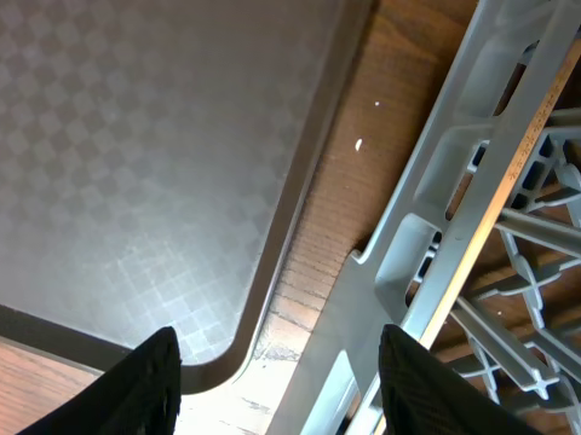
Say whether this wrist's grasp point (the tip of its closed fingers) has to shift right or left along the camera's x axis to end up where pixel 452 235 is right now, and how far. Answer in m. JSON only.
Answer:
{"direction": "right", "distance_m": 0.059}

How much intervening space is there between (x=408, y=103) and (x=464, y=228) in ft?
0.371

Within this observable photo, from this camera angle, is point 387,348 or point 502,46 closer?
point 387,348

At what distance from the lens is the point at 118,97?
225 millimetres

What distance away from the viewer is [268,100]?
224mm

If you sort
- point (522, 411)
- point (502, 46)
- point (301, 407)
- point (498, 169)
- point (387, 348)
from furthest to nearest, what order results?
1. point (522, 411)
2. point (301, 407)
3. point (502, 46)
4. point (498, 169)
5. point (387, 348)

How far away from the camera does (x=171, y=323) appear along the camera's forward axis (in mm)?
247

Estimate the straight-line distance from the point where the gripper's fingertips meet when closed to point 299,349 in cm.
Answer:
16.2

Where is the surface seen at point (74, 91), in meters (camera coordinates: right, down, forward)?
(-0.128, -0.075, 0.225)

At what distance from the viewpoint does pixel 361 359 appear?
0.535 ft

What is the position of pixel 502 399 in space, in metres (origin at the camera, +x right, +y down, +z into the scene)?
(0.127, 0.109, 0.241)

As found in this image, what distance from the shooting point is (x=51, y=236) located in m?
0.241

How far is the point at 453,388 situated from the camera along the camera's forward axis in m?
0.064

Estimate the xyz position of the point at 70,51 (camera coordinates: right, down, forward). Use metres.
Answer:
(-0.128, -0.097, 0.222)

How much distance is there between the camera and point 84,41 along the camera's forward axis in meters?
0.221

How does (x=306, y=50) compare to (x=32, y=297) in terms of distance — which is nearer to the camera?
(x=306, y=50)

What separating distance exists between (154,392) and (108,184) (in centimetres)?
18.8

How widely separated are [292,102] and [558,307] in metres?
0.199

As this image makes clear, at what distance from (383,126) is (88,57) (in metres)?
0.175

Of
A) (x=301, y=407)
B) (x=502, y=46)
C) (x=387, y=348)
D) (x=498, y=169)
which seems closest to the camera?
(x=387, y=348)

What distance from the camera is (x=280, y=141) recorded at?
0.746ft

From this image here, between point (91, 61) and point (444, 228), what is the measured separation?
21.1 centimetres

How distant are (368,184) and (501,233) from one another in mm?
77

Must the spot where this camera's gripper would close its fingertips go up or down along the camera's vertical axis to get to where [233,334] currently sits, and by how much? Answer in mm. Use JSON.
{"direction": "down", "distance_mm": 39}

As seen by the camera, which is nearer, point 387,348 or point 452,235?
point 387,348

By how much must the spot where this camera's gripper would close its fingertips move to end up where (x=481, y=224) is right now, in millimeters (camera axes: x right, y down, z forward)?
(68, -32, 38)

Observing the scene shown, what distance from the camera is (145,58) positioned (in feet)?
0.726
